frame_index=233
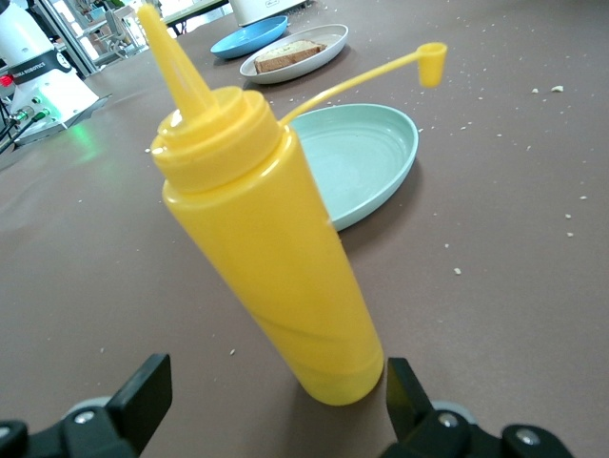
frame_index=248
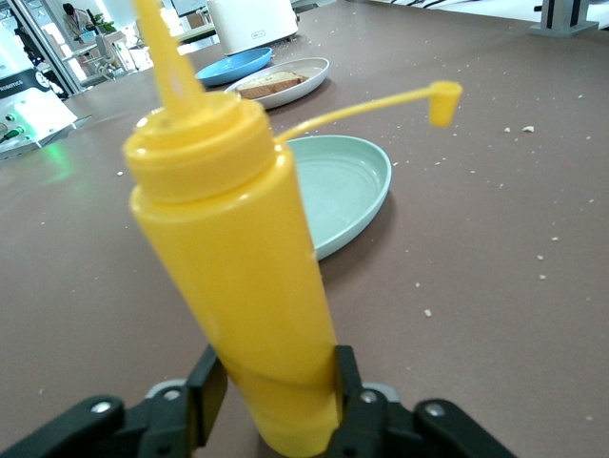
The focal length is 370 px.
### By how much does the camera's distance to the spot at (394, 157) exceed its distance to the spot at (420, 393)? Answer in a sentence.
Depth difference is 0.187 metres.

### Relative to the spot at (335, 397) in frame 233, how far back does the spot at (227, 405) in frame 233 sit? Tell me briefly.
About 0.030 metres.

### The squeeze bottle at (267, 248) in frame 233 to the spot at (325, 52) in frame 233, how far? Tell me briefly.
About 0.535 metres, straight-line.

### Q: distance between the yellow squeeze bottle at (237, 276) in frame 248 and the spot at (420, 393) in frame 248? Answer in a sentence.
That's roughly 0.130 metres.

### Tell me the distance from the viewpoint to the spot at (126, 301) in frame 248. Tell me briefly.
Roughly 0.300 metres.

